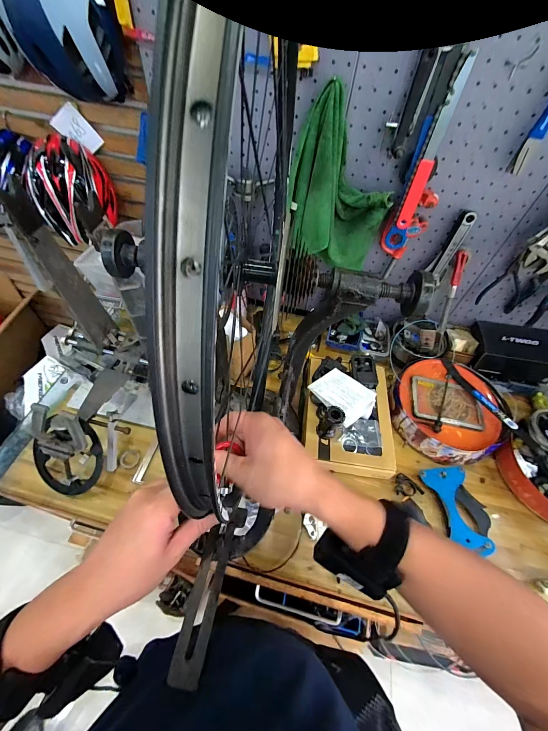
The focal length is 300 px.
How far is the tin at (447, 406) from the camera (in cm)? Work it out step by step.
Edge pixels: (391, 408), (505, 408)
True size ≈ 31.5 cm
Size in the image = 505 - 391 = 114 px
Distance = focal length * true size / size in the image = 300 * 31.5 / 114 = 82.9 cm
